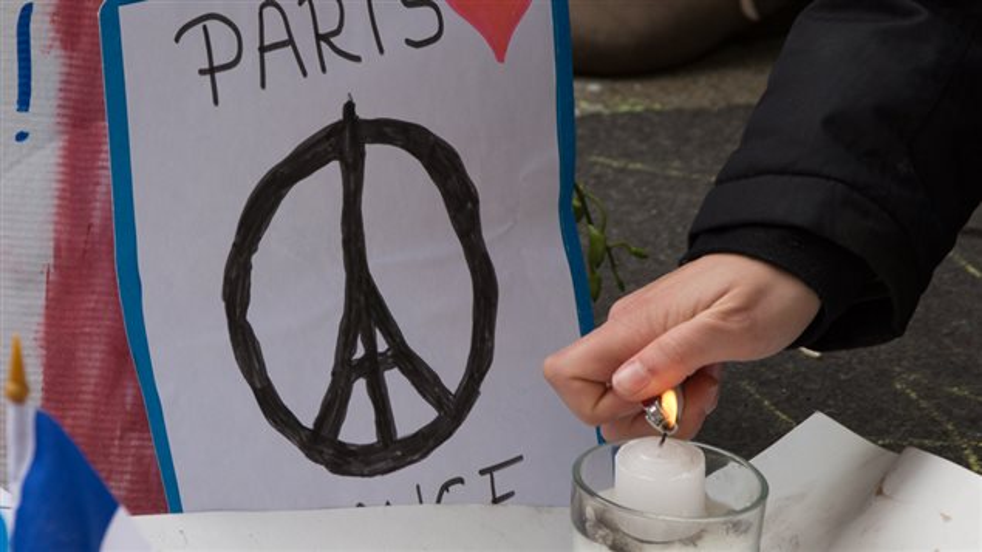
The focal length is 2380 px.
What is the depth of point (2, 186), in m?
1.162
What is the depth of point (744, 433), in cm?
141.2
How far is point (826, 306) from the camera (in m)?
1.116
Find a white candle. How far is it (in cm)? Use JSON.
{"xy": [661, 483], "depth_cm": 100.4}
